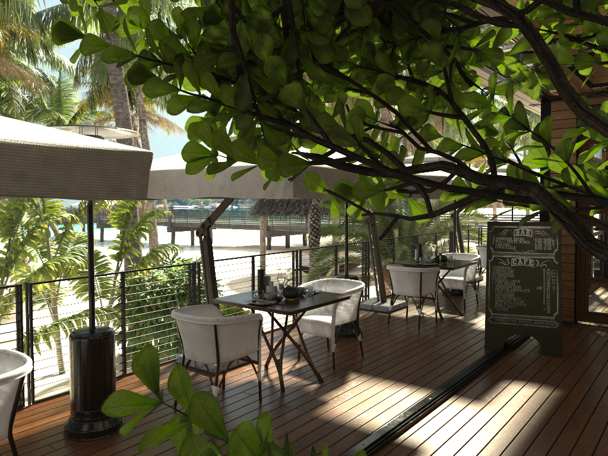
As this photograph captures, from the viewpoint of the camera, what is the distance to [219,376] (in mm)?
4936

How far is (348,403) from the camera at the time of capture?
14.0 ft

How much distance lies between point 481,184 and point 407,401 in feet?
14.1

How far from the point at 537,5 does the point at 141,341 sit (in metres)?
11.2

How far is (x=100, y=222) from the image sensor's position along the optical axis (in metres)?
53.6

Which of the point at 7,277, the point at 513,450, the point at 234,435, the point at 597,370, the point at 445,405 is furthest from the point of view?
the point at 7,277

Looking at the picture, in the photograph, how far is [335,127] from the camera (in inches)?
15.1

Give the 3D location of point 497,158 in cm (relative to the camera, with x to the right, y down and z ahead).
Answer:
(17, -5, 45)

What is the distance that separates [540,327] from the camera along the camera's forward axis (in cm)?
560

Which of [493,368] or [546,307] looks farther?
[546,307]

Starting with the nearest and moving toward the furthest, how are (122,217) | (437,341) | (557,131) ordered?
(437,341), (557,131), (122,217)

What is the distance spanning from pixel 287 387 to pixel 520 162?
176 inches

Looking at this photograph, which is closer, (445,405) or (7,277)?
(445,405)

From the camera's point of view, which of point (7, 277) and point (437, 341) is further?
point (7, 277)

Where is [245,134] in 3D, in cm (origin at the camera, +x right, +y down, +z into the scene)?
(-5, -7, 42)

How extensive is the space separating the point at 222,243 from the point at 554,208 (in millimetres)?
50670

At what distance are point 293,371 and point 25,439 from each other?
2.32 m

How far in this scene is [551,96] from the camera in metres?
6.83

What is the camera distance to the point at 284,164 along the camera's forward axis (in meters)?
0.36

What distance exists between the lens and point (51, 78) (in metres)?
32.8

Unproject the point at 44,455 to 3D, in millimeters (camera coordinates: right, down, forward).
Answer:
(-1678, 1539, 3408)

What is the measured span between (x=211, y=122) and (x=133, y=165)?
2.06m

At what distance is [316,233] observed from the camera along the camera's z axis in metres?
14.7
